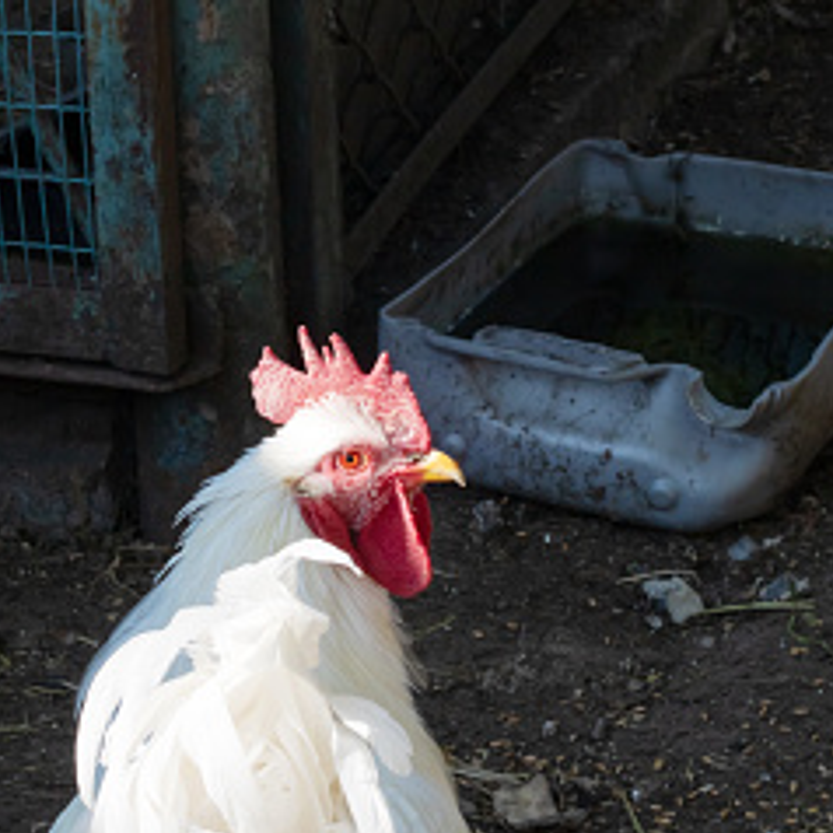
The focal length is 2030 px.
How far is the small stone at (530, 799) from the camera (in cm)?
434.0
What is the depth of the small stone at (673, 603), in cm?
492.2
